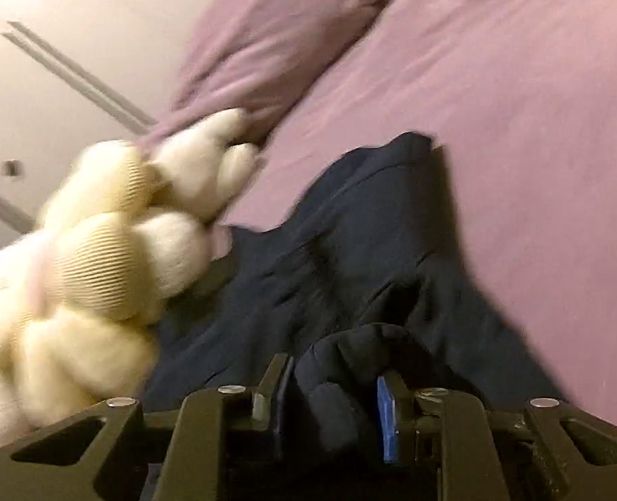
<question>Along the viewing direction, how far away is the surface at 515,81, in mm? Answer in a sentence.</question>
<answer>The camera is separated from the surface at 515,81 by 393 mm.</answer>
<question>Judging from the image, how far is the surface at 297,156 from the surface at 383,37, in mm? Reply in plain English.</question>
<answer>Straight-line distance, the surface at 297,156 to the surface at 383,37: 216 mm.</answer>
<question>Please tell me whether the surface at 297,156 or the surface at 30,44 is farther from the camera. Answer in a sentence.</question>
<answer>Given the surface at 297,156 and the surface at 30,44, the farther one from the lens is the surface at 30,44.</answer>
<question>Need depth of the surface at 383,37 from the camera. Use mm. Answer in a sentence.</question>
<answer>In this image, the depth of the surface at 383,37 is roughly 681 mm.</answer>
